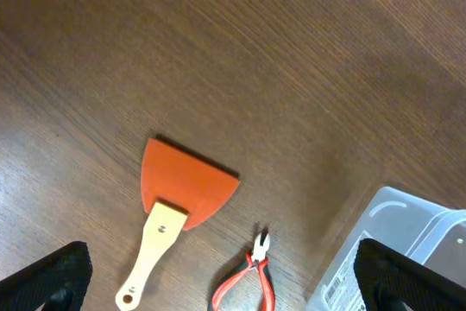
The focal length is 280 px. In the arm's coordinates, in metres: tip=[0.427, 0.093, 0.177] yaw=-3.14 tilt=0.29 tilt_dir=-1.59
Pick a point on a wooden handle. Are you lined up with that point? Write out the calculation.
Wooden handle: at (166, 220)
Going straight down, the gripper lands at: (222, 158)
Gap right in the image ≈ -0.055 m
Gap up in the image ≈ -0.060 m
Image right, in the arm's axes = (cos(yaw), sin(yaw)) = (cos(-3.14), sin(-3.14)) = (-1.000, -0.002)
Image up, in the arm's axes = (-sin(yaw), cos(yaw)) = (0.002, -1.000)
Move = gap right × image right + gap up × image up = -0.055 × (-1.000, -0.002) + (-0.060) × (0.002, -1.000) = (0.055, 0.060) m
New position = tip + move = (0.427, 0.093) + (0.055, 0.060) = (0.482, 0.153) m
Length of the move = √(0.055² + 0.060²) = 0.081 m
Lined up (within 0.02 m)? 0.081 ≥ 0.02, so no
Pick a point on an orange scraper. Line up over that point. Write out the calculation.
Orange scraper: at (188, 187)
Going straight down, the gripper lands at: (222, 158)
Gap right in the image ≈ -0.034 m
Gap up in the image ≈ -0.027 m
Image right, in the arm's axes = (cos(yaw), sin(yaw)) = (cos(-3.14), sin(-3.14)) = (-1.000, -0.002)
Image up, in the arm's axes = (-sin(yaw), cos(yaw)) = (0.002, -1.000)
Move = gap right × image right + gap up × image up = -0.034 × (-1.000, -0.002) + (-0.027) × (0.002, -1.000) = (0.034, 0.027) m
New position = tip + move = (0.427, 0.093) + (0.034, 0.027) = (0.461, 0.120) m
Length of the move = √(0.034² + 0.027²) = 0.043 m
Already lined up (within 0.02 m)? 0.043 ≥ 0.02, so no
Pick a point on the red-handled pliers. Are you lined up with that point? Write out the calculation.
Red-handled pliers: at (255, 258)
Going straight down, the gripper lands at: (222, 158)
Gap right in the image ≈ 0.035 m
Gap up in the image ≈ -0.105 m
Image right, in the arm's axes = (cos(yaw), sin(yaw)) = (cos(-3.14), sin(-3.14)) = (-1.000, -0.002)
Image up, in the arm's axes = (-sin(yaw), cos(yaw)) = (0.002, -1.000)
Move = gap right × image right + gap up × image up = 0.035 × (-1.000, -0.002) + (-0.105) × (0.002, -1.000) = (-0.035, 0.105) m
New position = tip + move = (0.427, 0.093) + (-0.035, 0.105) = (0.392, 0.198) m
Length of the move = √((-0.035)² + 0.105²) = 0.111 m
Lined up (within 0.02 m)? 0.111 ≥ 0.02, so no
